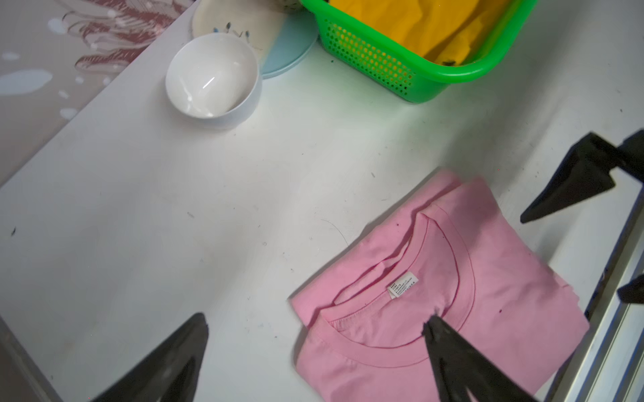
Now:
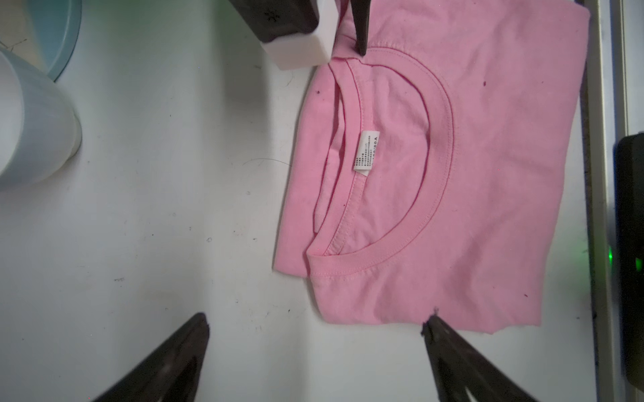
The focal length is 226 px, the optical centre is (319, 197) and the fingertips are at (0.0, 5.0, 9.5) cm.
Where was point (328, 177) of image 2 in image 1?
[368, 277]
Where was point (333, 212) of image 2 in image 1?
[355, 301]
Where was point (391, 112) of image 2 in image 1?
[433, 275]
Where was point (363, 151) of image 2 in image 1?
[401, 283]
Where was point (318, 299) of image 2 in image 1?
[303, 348]
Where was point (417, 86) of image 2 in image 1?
[460, 275]
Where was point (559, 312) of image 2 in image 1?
out of view
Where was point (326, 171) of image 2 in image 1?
[369, 272]
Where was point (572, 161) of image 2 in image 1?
out of view
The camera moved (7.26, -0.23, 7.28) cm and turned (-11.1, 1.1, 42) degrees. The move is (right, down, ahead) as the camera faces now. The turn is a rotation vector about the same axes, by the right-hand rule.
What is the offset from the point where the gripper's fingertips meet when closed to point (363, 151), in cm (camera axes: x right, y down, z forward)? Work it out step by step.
Same point in image 1: (401, 283)
Lens distortion: small, but non-square pixels can throw off triangulation
Estimated depth ≈ 19.7 cm
Right of the camera ≈ 3.9 cm
Down from the camera ≈ -3.8 cm
From the fingertips = (right, down, depth) - fingertips = (3.9, -3.8, 19.7) - (0.0, 5.0, 9.5) = (3.9, -8.8, 10.2) cm
Between the fingers? no
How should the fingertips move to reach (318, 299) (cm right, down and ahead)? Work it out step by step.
Same point in image 1: (303, 348)
Lens distortion: small, but non-square pixels can throw off triangulation
Estimated depth ≈ 20.7 cm
Right of the camera ≈ -0.1 cm
Down from the camera ≈ 8.8 cm
From the fingertips = (right, down, depth) - fingertips = (-0.1, 8.8, 20.7) - (0.0, 5.0, 9.5) = (-0.1, 3.8, 11.2) cm
Between the fingers? no
